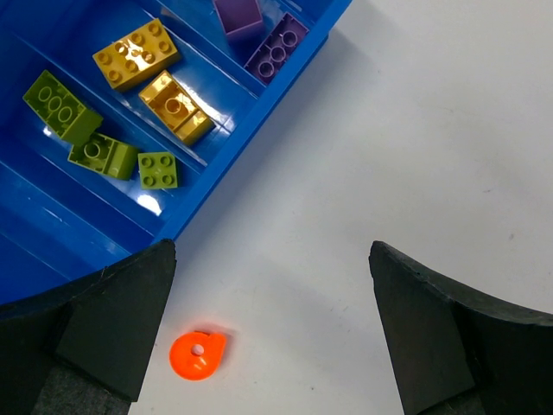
**Question:** Suppose this picture is shown in a mirrored, selfie-style preview. Does the yellow lego at pixel (x=144, y=52) appear on the left or right side of the small lime green plastic brick at pixel (x=50, y=99)?
A: right
B: left
**Answer:** B

**Question:** From the camera's view, can you rule out the yellow lego at pixel (x=144, y=52) being to the left of the small lime green plastic brick at pixel (x=50, y=99)?
A: yes
B: no
**Answer:** A

